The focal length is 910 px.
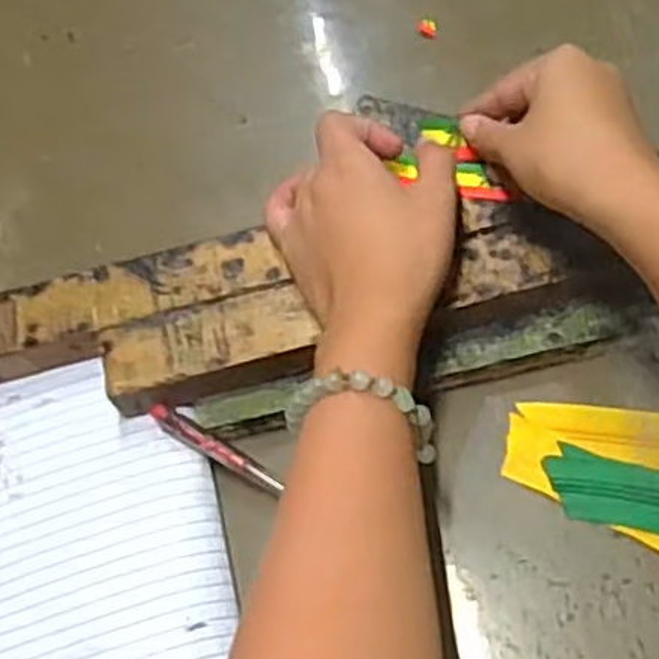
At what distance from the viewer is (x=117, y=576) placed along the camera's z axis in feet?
1.36

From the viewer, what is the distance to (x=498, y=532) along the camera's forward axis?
1.337 feet

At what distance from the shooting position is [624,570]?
388mm

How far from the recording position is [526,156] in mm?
383

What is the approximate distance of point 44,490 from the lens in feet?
1.46

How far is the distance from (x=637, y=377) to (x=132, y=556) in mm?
247

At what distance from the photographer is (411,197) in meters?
0.41

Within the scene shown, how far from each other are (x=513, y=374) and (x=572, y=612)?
0.387 feet

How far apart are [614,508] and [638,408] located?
0.171 ft

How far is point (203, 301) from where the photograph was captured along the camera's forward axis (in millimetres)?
455

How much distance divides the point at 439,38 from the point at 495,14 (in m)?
0.04

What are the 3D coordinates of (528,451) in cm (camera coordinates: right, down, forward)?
(9.6, 5.8, 42.2)

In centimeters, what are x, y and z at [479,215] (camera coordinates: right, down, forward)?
(7.6, -5.7, 44.6)

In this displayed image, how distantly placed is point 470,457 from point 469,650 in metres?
0.09

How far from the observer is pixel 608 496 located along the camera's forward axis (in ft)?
1.32

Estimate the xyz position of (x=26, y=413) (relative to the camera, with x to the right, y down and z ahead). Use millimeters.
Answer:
(-142, 41, 469)

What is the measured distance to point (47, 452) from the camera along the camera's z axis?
0.45m

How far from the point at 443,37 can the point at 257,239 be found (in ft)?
0.72
